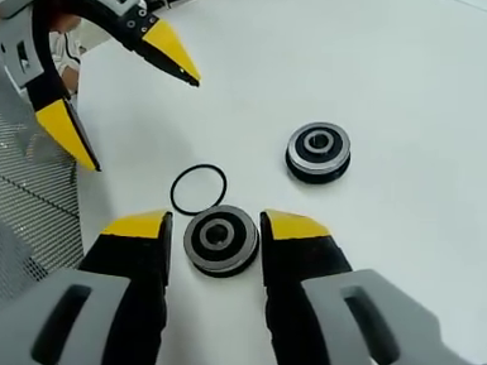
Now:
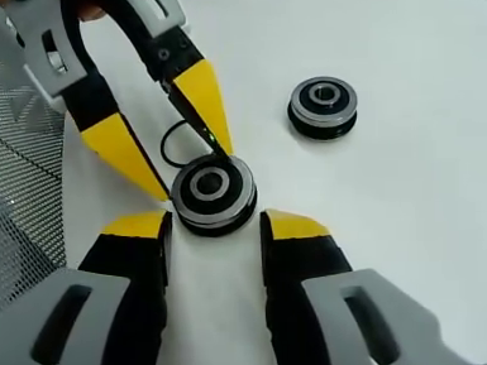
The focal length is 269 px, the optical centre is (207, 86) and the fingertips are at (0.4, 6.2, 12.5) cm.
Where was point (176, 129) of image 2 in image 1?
[183, 177]
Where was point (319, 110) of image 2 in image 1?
[314, 159]
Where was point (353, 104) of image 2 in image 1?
[347, 147]
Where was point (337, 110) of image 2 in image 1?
[331, 157]
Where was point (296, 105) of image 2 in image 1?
[293, 155]
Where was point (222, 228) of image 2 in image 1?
[228, 272]
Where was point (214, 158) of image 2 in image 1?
[220, 211]
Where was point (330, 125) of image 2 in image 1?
[326, 172]
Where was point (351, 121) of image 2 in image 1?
[345, 164]
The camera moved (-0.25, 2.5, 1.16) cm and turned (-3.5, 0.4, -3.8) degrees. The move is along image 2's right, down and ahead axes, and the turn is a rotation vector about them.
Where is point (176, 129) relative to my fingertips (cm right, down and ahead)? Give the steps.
Match in image 1: (183, 177)
Lens distortion: too large to triangulate
Estimated depth ≈ 18.7 cm
Right of the camera = (x - centre x) · depth / focal length = (176 - 207) · 18.7 / 269 = -2.2 cm
Down from the camera = (y - centre y) · depth / focal length = (129 - 86) · 18.7 / 269 = 3.0 cm
From the fingertips = (right, down, depth) - fingertips = (-2.2, 3.0, 18.7) - (0.4, 6.2, 12.5) = (-2.6, -3.2, 6.2) cm
Is that point where the fingertips would close? no
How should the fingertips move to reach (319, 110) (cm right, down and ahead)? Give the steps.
Match in image 1: (314, 159)
Lens distortion: too large to triangulate
Estimated depth ≈ 14.2 cm
Right of the camera ≈ 6.3 cm
Down from the camera ≈ 1.3 cm
From the fingertips = (right, down, depth) - fingertips = (6.3, 1.3, 14.2) - (0.4, 6.2, 12.5) = (5.9, -4.9, 1.7) cm
Is that point where the fingertips would close? no
